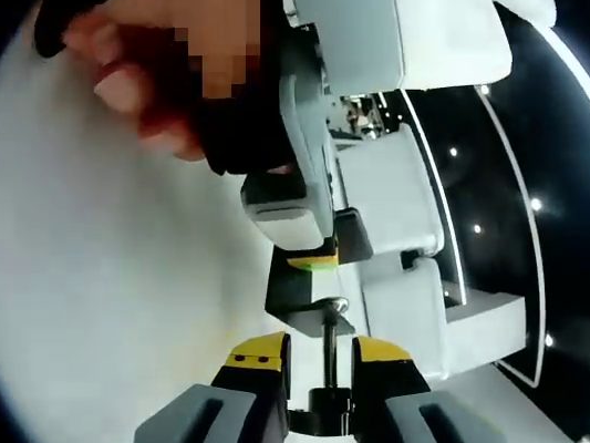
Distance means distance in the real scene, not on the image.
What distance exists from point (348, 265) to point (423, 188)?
0.340 metres

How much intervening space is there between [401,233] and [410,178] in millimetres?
173

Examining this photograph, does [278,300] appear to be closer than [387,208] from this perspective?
Yes

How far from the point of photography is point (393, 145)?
0.692 m

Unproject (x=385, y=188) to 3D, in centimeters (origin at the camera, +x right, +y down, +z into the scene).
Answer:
(28.3, -10.4, 68.9)

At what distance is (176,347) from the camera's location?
3.10 inches

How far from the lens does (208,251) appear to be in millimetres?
118

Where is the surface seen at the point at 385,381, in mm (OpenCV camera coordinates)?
(29, 55, 62)

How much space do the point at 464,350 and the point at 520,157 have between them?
8.202 feet

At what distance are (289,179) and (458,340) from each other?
302.2 centimetres

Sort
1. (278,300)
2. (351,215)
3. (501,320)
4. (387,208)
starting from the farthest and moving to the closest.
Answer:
1. (501,320)
2. (387,208)
3. (351,215)
4. (278,300)

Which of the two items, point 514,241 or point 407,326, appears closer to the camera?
point 407,326

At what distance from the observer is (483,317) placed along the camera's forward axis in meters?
1.902

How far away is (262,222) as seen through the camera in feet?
0.237

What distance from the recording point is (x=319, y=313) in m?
0.102

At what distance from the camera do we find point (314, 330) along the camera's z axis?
0.384ft

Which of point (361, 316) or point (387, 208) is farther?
point (387, 208)

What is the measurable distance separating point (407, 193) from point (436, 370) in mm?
578

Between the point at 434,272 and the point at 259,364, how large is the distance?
0.665 metres

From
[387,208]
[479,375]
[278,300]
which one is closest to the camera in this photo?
[278,300]

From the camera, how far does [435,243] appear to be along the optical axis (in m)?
0.608

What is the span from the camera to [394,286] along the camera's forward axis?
64.3 centimetres

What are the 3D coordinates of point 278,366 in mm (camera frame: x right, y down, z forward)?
(-8, 54, 76)
